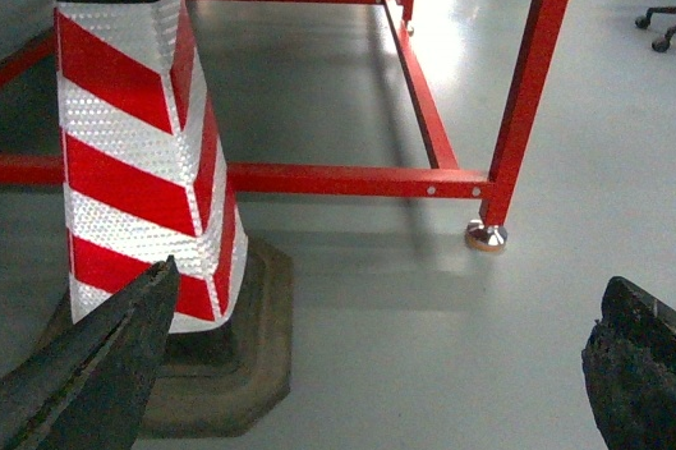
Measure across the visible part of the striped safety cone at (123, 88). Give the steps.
Real size ~ 16.2 cm
Edges: (59, 93), (204, 84)
Size in pixels = sqrt((204 - 59)**2 + (93 - 84)**2) = 145 px
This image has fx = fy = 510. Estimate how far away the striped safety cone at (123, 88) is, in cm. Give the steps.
Depth = focal length * real size / size in pixels = 510 * 16.2 / 145 = 57.0 cm
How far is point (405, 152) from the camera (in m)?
1.269
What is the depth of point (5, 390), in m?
0.067
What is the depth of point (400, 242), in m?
0.994
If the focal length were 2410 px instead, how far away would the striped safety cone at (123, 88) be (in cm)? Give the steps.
Depth = focal length * real size / size in pixels = 2410 * 16.2 / 145 = 269.3 cm
